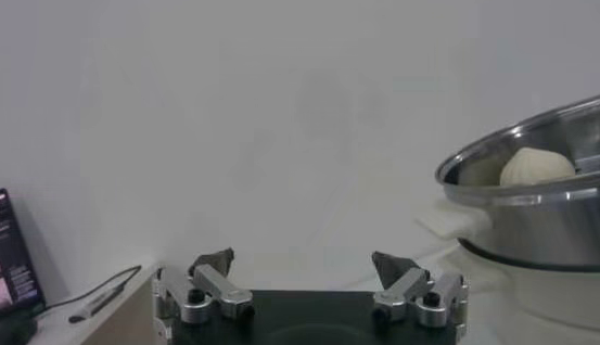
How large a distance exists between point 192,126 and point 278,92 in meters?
0.18

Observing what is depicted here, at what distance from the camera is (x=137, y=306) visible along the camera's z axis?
73.1 cm

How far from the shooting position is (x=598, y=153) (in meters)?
0.44

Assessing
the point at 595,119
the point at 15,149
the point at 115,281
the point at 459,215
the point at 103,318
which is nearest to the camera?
the point at 459,215

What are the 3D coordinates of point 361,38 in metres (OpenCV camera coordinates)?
(0.117, -0.253, 0.675)

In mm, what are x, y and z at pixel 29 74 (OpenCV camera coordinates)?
(-540, -196, 690)

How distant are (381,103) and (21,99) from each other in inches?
28.26

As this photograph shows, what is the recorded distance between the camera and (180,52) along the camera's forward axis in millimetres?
682

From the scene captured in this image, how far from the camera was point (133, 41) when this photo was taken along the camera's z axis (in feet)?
2.23

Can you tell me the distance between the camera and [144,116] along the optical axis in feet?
2.28

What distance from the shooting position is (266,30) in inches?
26.59

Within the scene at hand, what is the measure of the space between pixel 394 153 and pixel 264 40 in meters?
0.33

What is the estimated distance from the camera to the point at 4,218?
0.71m

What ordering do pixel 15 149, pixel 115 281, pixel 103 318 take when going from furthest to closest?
pixel 15 149
pixel 115 281
pixel 103 318

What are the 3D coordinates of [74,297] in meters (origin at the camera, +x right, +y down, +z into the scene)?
(-0.476, 0.264, 0.735)

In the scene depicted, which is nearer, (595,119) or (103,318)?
(595,119)

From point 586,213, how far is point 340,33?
529 millimetres

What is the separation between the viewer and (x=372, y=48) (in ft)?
2.22

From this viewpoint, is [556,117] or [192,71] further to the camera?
[192,71]

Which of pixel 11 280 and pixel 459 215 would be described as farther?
pixel 11 280

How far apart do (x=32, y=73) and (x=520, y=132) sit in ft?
2.83

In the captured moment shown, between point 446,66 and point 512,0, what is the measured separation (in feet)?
0.55

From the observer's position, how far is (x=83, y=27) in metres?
0.68
